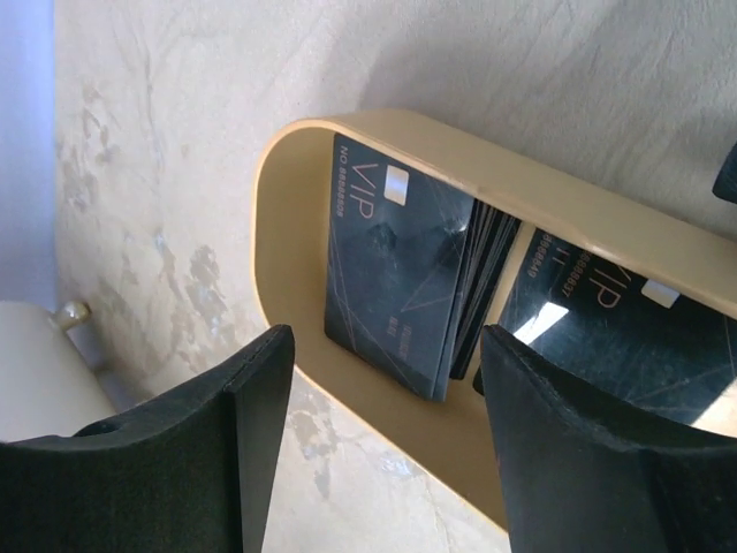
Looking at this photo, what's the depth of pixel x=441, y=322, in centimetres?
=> approx. 16.6 centimetres
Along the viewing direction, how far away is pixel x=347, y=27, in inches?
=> approx. 7.0 inches
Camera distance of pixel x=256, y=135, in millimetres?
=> approx. 233 millimetres
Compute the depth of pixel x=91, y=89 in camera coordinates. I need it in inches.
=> approx. 12.7 inches
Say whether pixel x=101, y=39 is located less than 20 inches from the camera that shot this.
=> yes
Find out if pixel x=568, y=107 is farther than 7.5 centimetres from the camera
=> yes
